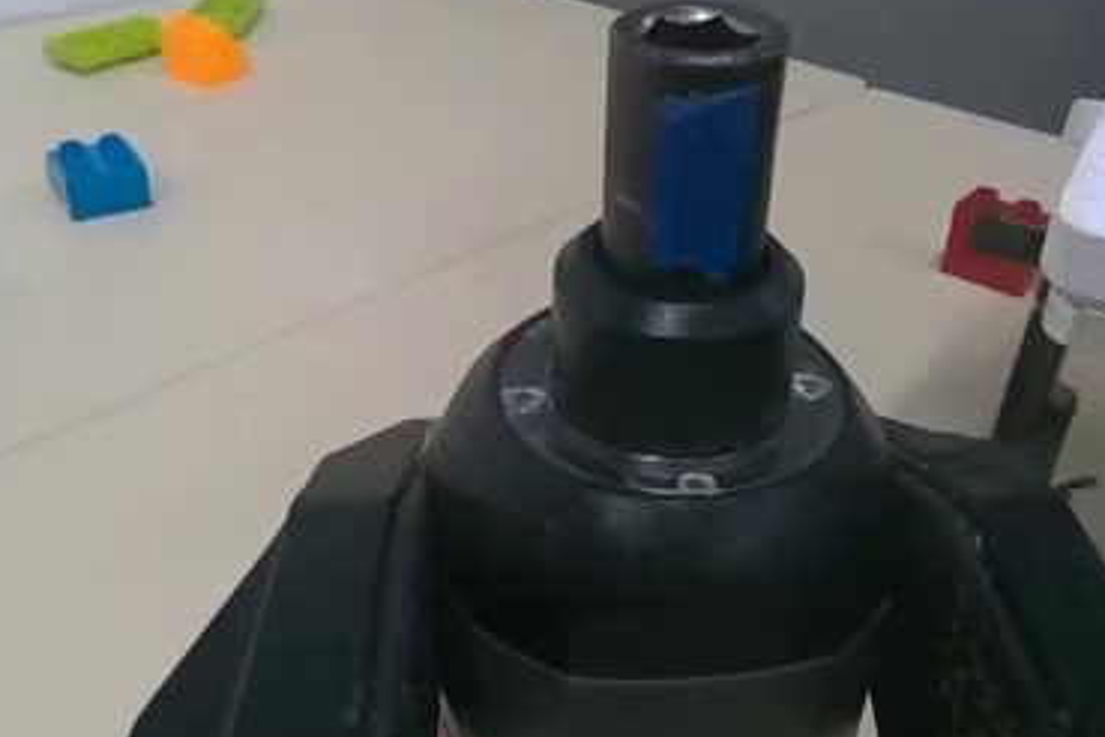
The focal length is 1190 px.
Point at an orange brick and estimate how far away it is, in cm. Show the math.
Pixel: (202, 52)
Edges: (163, 49), (244, 49)
Apparent size = 244 - 163 = 81 px
Real size ~ 4.0 cm
Distance from the camera = focal length * real size / apparent size = 1190 * 4.0 / 81 = 58.8 cm
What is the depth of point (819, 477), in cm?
7.6
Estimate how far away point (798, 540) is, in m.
0.073
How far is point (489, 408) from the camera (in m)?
0.081
